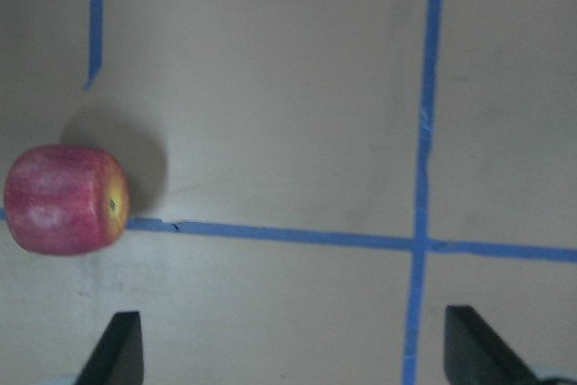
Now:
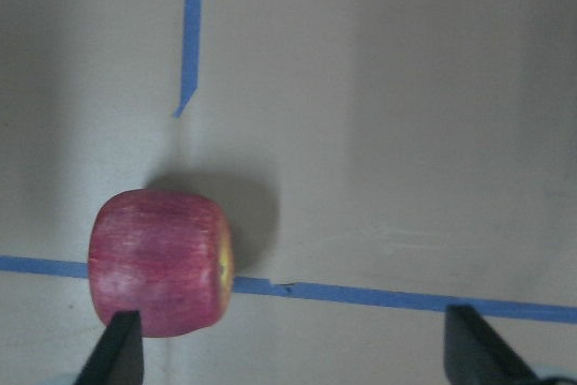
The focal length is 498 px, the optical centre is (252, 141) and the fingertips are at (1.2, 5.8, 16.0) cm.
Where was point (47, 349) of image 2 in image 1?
out of view
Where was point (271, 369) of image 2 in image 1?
[164, 291]
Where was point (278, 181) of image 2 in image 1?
[166, 141]
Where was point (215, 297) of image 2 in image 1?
[101, 222]
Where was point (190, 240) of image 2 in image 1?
[80, 178]
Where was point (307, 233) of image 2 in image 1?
[190, 181]
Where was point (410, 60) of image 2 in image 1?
[265, 41]
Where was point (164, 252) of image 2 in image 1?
[60, 188]
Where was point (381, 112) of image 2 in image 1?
[244, 83]
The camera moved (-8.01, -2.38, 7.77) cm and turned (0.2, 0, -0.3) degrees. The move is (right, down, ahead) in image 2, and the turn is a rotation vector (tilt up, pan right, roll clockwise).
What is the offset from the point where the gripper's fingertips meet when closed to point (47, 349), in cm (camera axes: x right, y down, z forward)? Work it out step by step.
In image 1: out of view, so can't triangulate
Depth ~ 32.0 cm
Right of the camera = (x - centre x) * depth / focal length = (47 - 252) * 32.0 / 498 = -13.2 cm
Down from the camera = (y - centre y) * depth / focal length = (349 - 141) * 32.0 / 498 = 13.4 cm
From the fingertips = (right, down, depth) - fingertips = (-13.2, 13.4, 32.0) - (1.2, 5.8, 16.0) = (-14.4, 7.6, 16.0) cm
Between the fingers? no
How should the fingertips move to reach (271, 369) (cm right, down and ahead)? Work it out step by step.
In image 1: (164, 291)
Lens distortion: small
Corrected for the turn = (164, 291) rotated by (-0.2, 0, 0.3) degrees = (163, 292)
Disparity in x = 163 - 271 = -108 px
Pixels from centre = 163 - 252 = -89 px
Depth = (focal length * move right - pixels from centre * move ahead) / disparity = (498 * (-8.01) - (-89) * 7.77) / (-108) = (-3988.98 - (-691.53)) / (-108) = -3297.45 / (-108) = 30.5 cm
Right of the camera = (x - centre x) * depth / focal length = (271 - 252) * 30.5 / 498 = 1.2 cm
Down from the camera = (y - centre y) * depth / focal length = (369 - 141) * 30.5 / 498 = 14.0 cm
From the fingertips = (right, down, depth) - fingertips = (1.2, 14.0, 30.5) - (1.2, 5.8, 16.0) = (0.0, 8.2, 14.5) cm
Between the fingers? no
